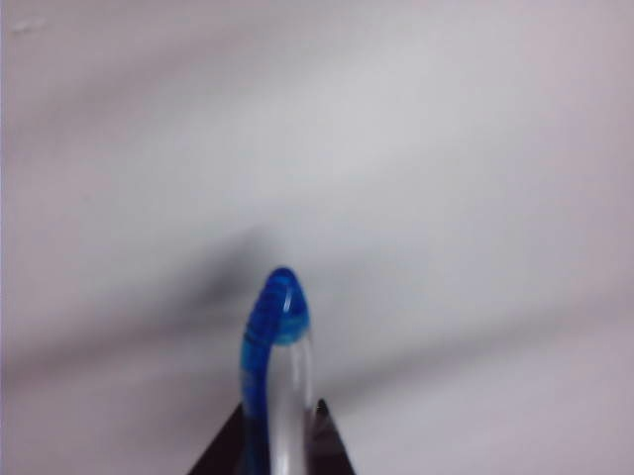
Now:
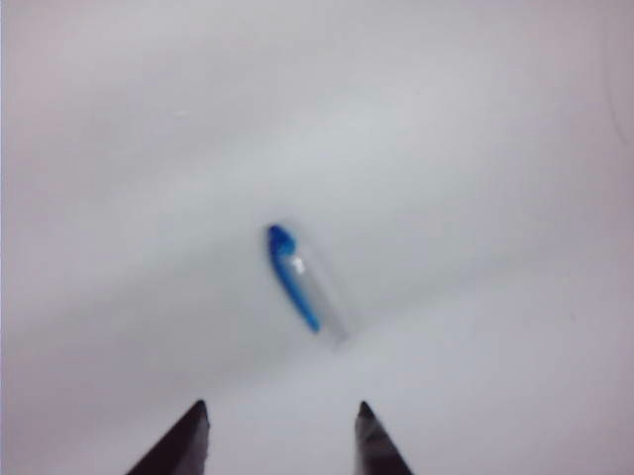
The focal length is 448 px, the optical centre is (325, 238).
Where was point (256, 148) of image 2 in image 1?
[204, 115]
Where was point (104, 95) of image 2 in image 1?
out of view
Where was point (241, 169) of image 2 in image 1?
[175, 155]
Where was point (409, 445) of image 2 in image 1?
out of view
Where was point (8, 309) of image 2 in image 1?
out of view
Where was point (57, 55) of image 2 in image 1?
out of view
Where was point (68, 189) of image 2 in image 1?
out of view
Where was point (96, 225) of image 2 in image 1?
out of view
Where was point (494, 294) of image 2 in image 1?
[595, 352]
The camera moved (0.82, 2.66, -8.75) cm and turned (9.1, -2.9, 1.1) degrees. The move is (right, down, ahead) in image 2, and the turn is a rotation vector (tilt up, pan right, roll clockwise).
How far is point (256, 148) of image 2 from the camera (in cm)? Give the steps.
Same point in image 1: (204, 115)
Lens distortion: small
Without the rotation = (204, 115) rotated by (-9.1, 2.9, -1.1) degrees = (230, 192)
Shift in y = 192 - 148 = 44 px
Pixels from centre = 192 - 238 = -46 px
Depth = (focal length * move down - pixels from centre * move ahead) / shift = (448 * 2.66 - (-46) * (-8.75)) / 44 = (1191.68 - 402.5) / 44 = 789.18 / 44 = 17.9 cm
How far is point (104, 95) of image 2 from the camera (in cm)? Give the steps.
Same point in image 1: out of view, so can't triangulate
Depth ~ 16.7 cm
